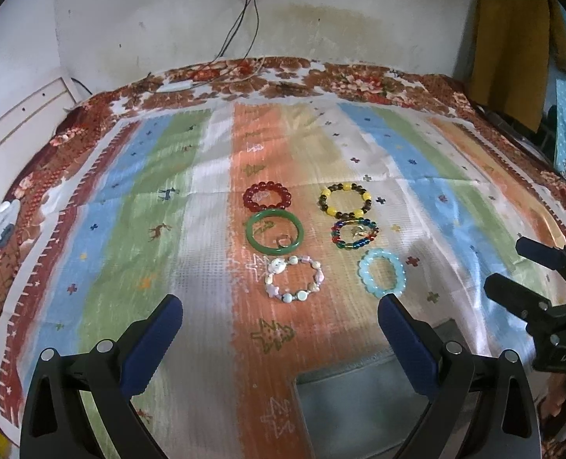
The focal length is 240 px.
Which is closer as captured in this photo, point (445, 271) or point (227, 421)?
point (227, 421)

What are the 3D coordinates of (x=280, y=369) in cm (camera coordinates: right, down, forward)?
(-0.2, 12.7, 19.2)

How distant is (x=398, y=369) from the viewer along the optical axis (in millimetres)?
183

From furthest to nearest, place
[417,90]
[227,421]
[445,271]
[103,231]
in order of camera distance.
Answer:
1. [417,90]
2. [103,231]
3. [445,271]
4. [227,421]

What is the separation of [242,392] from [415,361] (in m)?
0.163

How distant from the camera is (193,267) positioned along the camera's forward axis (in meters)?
0.262

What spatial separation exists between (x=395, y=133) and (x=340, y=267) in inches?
18.19

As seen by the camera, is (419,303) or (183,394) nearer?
(183,394)

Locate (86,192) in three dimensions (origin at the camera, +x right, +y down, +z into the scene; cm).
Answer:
(-39.6, -7.7, 36.2)

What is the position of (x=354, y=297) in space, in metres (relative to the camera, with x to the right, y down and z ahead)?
(0.078, 0.074, 0.247)

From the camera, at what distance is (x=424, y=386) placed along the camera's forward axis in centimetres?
5.8

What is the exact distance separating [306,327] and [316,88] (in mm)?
798

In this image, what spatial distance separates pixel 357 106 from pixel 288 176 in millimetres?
468

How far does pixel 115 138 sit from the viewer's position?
517 millimetres

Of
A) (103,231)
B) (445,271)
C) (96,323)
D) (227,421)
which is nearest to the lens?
(227,421)

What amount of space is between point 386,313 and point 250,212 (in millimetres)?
258

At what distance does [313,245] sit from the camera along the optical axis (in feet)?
0.970

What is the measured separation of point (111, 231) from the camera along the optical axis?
11.62 inches

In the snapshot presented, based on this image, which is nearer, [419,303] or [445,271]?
[419,303]

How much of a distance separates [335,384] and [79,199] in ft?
1.712

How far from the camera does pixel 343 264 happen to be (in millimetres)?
276

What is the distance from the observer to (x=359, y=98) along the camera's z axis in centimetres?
71.2

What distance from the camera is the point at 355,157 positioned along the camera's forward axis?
1.432 ft
